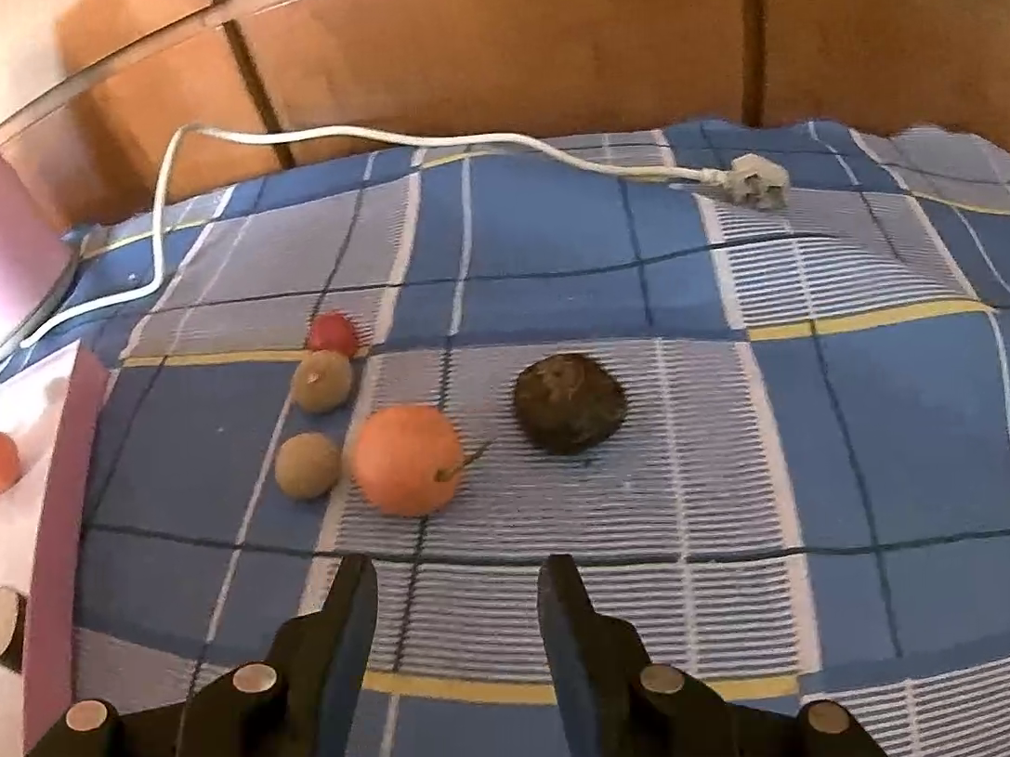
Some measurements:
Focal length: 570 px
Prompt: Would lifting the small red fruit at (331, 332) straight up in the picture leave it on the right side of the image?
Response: No.

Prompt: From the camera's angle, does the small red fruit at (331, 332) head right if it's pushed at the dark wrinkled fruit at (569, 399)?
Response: Yes.

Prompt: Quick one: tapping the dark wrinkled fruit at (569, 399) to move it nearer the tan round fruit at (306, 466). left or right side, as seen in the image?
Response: Right.

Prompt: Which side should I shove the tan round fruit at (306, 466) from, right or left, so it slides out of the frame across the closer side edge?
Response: Right.

